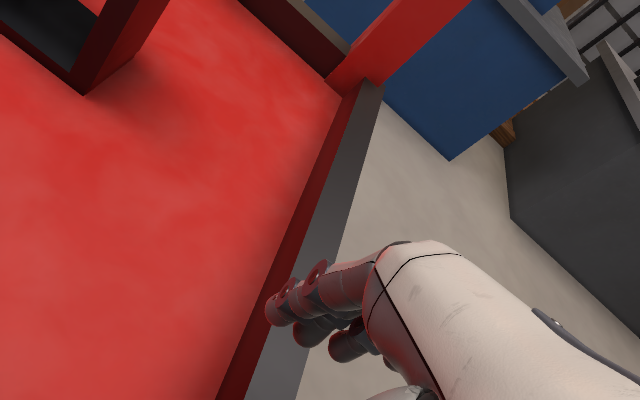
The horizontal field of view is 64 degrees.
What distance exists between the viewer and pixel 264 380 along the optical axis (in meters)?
0.285

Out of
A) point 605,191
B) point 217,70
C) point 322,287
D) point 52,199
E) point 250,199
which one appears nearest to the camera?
point 322,287

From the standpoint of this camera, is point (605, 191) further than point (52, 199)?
Yes

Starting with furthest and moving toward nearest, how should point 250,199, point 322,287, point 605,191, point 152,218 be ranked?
point 605,191, point 250,199, point 152,218, point 322,287

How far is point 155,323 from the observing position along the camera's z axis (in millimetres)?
305

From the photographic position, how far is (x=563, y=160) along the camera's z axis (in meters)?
2.814

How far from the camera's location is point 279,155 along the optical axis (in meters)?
0.471

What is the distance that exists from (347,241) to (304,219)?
54.88 inches

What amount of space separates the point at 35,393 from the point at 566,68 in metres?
2.441

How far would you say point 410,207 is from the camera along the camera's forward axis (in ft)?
7.212

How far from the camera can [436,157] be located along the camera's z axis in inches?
104.37

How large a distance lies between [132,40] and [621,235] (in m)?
2.986

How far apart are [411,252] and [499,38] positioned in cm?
240.6

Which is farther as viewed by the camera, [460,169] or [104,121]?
[460,169]

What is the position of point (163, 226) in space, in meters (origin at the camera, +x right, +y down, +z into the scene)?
(-0.106, 0.018, 0.346)

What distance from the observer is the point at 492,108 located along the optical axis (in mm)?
2491

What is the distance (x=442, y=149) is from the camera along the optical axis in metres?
2.688

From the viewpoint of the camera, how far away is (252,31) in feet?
1.832

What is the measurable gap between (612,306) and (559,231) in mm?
675

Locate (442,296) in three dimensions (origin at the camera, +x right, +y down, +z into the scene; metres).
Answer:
(0.026, 0.021, 0.110)

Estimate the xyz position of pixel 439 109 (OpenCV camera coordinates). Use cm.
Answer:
(59.6, -45.2, 255.6)

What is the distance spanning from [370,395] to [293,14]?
119.7 cm

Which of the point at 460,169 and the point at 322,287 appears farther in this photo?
the point at 460,169
